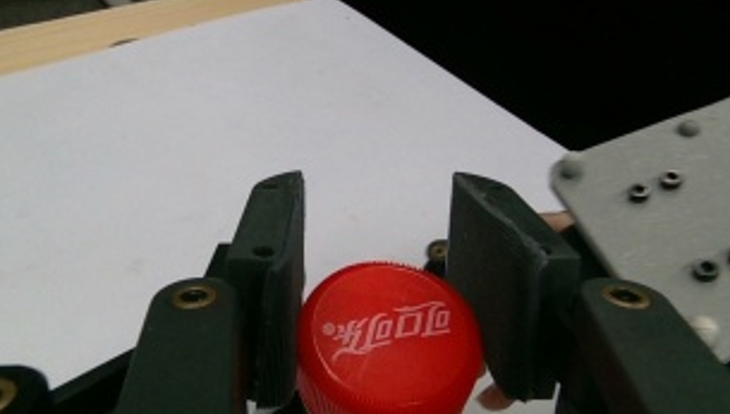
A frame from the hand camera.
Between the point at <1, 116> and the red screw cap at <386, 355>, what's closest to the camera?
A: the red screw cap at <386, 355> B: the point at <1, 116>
A: the red screw cap at <386, 355>
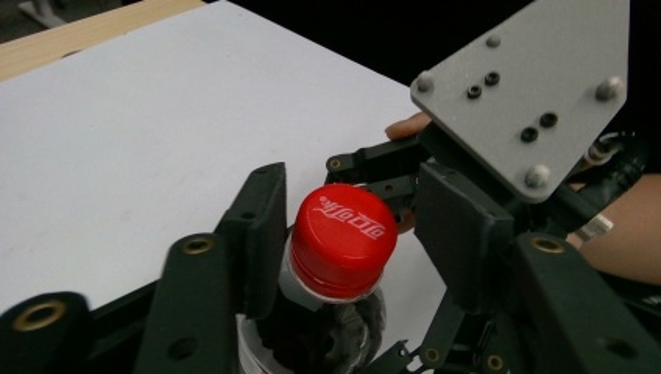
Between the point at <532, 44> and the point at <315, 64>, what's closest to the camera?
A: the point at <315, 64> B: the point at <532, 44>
B: the point at <532, 44>
